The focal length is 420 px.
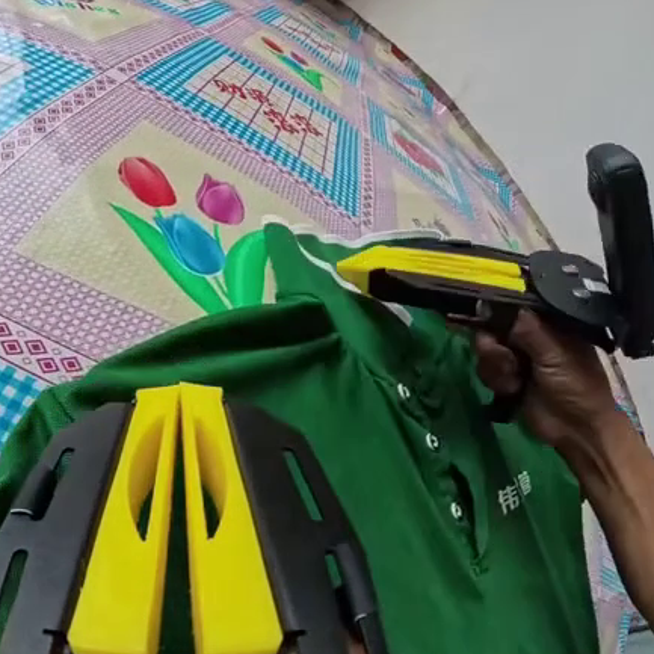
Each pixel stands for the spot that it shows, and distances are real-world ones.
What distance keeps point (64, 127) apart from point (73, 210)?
88 millimetres

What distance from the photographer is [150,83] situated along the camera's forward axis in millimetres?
350

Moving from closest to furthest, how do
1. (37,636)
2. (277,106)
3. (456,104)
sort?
1. (37,636)
2. (277,106)
3. (456,104)

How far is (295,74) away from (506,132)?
2.774 ft

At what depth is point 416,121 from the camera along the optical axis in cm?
100.4

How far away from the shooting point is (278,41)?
0.721 m

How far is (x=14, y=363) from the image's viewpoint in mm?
152

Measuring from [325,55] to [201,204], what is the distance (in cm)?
76.2

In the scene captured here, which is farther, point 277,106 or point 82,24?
point 277,106

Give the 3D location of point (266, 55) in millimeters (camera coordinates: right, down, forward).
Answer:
(-65, -441, 622)

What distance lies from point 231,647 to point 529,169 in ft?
4.659

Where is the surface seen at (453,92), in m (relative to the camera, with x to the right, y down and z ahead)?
(0.442, -0.733, 1.269)

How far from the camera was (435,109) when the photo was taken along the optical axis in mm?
1299

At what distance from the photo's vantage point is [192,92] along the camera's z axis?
389 millimetres

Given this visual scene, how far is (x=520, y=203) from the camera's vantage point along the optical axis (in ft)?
4.138

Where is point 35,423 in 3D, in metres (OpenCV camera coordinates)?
(-0.116, 0.037, 0.139)

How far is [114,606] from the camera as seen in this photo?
0.053 m

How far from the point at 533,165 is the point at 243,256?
1216 mm

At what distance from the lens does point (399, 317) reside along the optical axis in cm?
36.2

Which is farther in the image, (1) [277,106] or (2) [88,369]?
(1) [277,106]

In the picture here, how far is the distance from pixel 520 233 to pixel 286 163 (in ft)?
2.886

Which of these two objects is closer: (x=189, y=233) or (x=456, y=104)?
(x=189, y=233)

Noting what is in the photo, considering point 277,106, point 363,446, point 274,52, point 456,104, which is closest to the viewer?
point 363,446
